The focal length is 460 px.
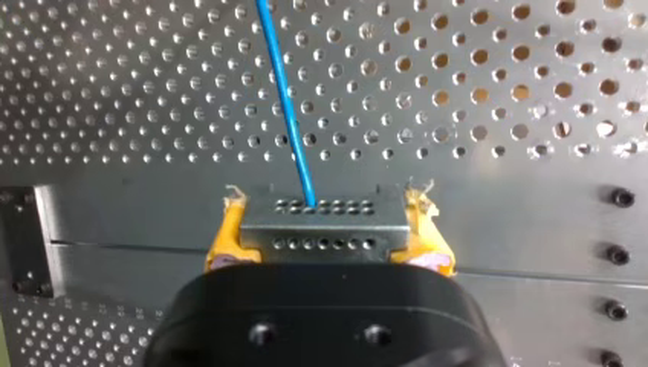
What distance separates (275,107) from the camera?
0.293 m

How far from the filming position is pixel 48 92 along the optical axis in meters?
0.360

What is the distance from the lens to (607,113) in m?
0.225

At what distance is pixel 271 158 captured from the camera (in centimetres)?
30.2

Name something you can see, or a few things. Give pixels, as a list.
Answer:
- blue cable (283, 98)
- small metal connector (321, 225)

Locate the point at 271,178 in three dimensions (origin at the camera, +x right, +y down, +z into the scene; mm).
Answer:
(-34, -7, 302)

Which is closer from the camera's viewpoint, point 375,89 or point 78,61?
point 375,89

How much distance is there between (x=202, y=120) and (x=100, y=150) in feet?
0.325

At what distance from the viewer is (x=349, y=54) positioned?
0.879ft

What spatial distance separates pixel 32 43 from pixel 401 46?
287mm

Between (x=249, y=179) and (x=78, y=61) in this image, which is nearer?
(x=249, y=179)

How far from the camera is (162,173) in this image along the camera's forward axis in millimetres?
334

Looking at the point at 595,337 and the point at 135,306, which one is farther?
the point at 135,306

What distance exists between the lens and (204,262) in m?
0.338

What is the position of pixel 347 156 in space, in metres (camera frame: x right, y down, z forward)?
(0.016, -0.019, 0.279)

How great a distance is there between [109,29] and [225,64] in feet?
0.321

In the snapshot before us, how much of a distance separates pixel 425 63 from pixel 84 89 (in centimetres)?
25.3

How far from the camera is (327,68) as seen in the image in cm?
27.2
